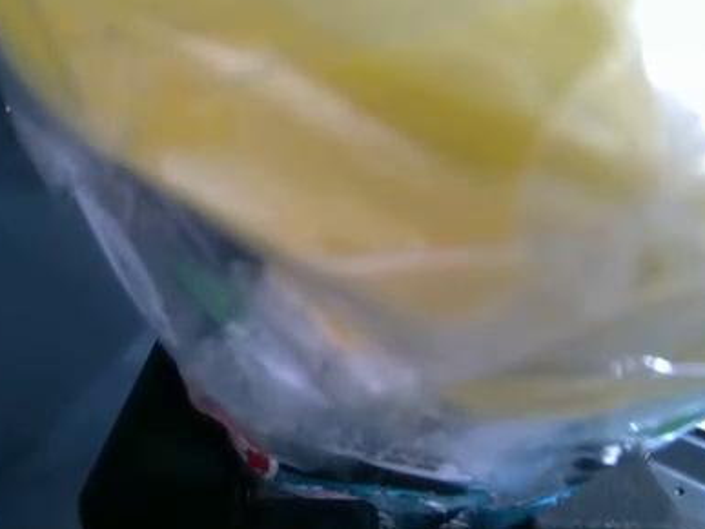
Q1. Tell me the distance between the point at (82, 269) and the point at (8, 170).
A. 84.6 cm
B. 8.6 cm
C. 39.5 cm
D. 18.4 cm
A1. B

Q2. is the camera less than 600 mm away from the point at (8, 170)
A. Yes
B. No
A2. A

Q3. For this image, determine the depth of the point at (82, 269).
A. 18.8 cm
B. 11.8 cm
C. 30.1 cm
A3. C

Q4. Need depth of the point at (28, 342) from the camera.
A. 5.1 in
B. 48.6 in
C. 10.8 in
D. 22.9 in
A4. C

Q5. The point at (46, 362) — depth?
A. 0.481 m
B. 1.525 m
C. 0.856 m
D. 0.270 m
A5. D

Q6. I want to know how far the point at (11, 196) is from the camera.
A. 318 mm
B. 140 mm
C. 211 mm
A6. A

